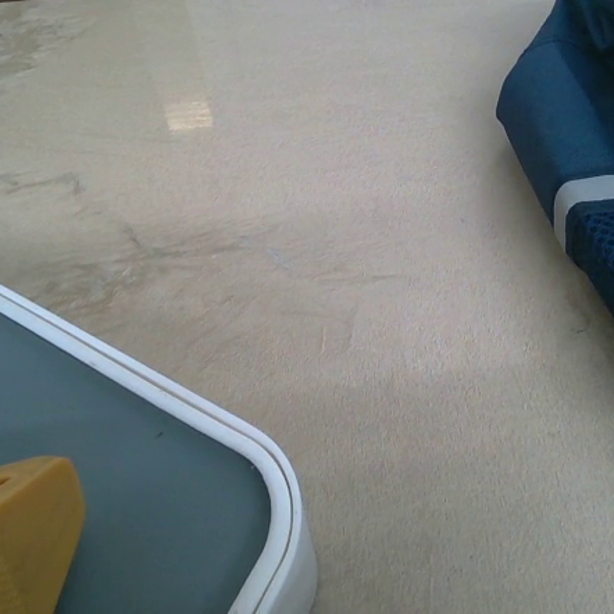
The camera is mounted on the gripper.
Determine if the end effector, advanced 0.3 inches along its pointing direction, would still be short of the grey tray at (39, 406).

Yes

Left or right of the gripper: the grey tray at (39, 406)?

For the grey tray at (39, 406), it's left.

